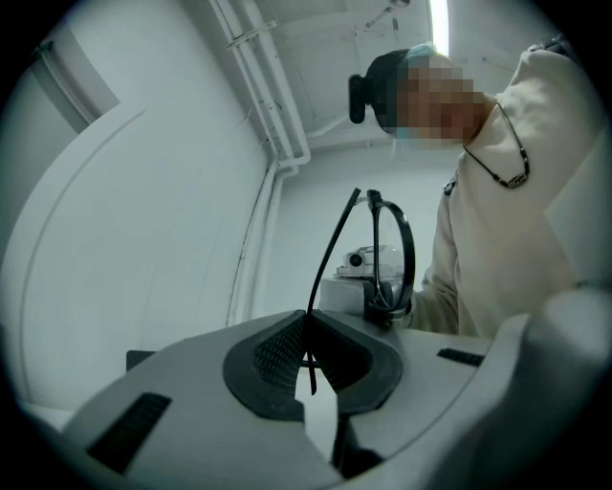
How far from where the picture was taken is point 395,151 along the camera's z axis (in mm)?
1790

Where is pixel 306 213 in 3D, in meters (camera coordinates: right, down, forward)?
(-0.001, -0.292, 1.501)

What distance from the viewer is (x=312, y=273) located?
1175 mm

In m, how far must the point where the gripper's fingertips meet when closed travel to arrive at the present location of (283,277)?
1.13

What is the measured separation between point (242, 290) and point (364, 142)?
2539 mm

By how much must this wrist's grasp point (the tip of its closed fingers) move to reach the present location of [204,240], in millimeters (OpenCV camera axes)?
(-600, -59, 625)

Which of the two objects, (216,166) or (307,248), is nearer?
(216,166)

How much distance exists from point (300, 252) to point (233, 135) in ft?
3.85

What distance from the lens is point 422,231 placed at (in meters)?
1.17

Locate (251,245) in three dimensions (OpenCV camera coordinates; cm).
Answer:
(-43.1, 3.1, 110.0)

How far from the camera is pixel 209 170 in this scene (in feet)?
2.54

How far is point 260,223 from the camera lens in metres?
1.25

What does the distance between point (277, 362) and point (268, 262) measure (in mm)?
1243

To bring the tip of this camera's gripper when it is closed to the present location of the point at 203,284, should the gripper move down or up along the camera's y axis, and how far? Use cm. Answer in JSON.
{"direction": "down", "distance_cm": 18.9}

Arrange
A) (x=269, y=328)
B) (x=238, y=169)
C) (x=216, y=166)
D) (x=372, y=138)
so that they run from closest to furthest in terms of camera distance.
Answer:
(x=269, y=328) < (x=216, y=166) < (x=238, y=169) < (x=372, y=138)

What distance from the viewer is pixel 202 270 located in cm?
70.4

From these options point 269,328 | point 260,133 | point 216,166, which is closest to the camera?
point 269,328

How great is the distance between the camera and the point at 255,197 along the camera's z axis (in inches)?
51.77

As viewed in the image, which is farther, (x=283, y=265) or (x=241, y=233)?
(x=283, y=265)

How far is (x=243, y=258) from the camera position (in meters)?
1.04

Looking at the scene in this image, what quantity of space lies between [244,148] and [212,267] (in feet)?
3.48

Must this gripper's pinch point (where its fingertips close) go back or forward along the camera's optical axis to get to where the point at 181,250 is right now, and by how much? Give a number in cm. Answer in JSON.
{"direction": "forward", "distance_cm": 47.6}

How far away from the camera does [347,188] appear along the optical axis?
5.239ft

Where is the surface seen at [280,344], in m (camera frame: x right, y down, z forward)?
(-0.016, 0.062, 0.077)

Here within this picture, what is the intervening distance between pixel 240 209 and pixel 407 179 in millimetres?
1917

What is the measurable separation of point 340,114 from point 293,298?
2.37 meters

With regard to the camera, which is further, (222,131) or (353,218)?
(353,218)
